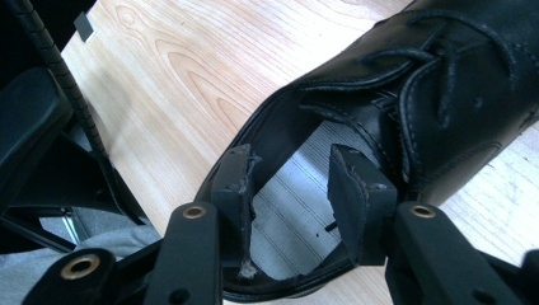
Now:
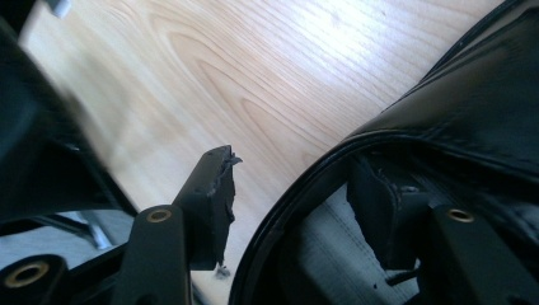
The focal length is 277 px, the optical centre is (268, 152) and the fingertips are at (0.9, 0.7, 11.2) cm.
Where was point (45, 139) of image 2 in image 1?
[57, 132]
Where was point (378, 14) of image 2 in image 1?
[316, 36]
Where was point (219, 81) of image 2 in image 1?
[202, 86]
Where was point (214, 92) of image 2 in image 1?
[198, 94]
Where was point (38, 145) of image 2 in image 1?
[51, 136]
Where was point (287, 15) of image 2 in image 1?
[254, 38]
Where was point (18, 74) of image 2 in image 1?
[50, 73]
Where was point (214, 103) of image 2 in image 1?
[197, 102]
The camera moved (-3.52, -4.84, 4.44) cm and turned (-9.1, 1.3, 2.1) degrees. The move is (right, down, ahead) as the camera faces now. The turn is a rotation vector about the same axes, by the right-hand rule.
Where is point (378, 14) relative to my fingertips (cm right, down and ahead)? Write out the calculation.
Match in image 1: (316, 36)
Lens distortion: small
With the camera's turn undone = (316, 36) rotated by (9.1, -1.3, -2.1) degrees = (308, -21)
Shift in x = 308 − 378 = -70 px
Pixels from centre = 308 − 268 = 40 px
Depth = (focal length × move right − pixels from centre × move ahead) / shift = (277 × (-3.52) − 40 × 4.44) / (-70) = (-975.04 − 177.6) / (-70) = -1152.64 / (-70) = 16.5 cm
Right of the camera = (x − centre x) × depth / focal length = (378 − 268) × 16.5 / 277 = 6.6 cm
Down from the camera = (y − centre y) × depth / focal length = (14 − 152) × 16.5 / 277 = -8.2 cm
Offset = (right, down, depth) − fingertips = (6.6, -8.2, 16.5) − (0.9, 0.7, 11.2) = (5.7, -8.9, 5.3) cm
Would the fingertips close on that exact spot? no
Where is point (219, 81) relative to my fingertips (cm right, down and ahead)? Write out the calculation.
Match in image 1: (202, 86)
Lens distortion: small
With the camera's turn undone = (202, 86) rotated by (9.1, -1.3, -2.1) degrees = (188, 39)
Shift in y = 39 − 81 = -42 px
Pixels from centre = 39 − 152 = -113 px
Depth = (focal length × move down − pixels from centre × move ahead) / shift = (277 × (-4.84) − (-113) × 4.44) / (-42) = (-1340.68 − (-501.72)) / (-42) = -838.96 / (-42) = 20.0 cm
Right of the camera = (x − centre x) × depth / focal length = (219 − 268) × 20.0 / 277 = -3.5 cm
Down from the camera = (y − centre y) × depth / focal length = (81 − 152) × 20.0 / 277 = -5.1 cm
Offset = (right, down, depth) − fingertips = (-3.5, -5.1, 20.0) − (0.9, 0.7, 11.2) = (-4.4, -5.8, 8.8) cm
Would the fingertips close on that exact spot? no
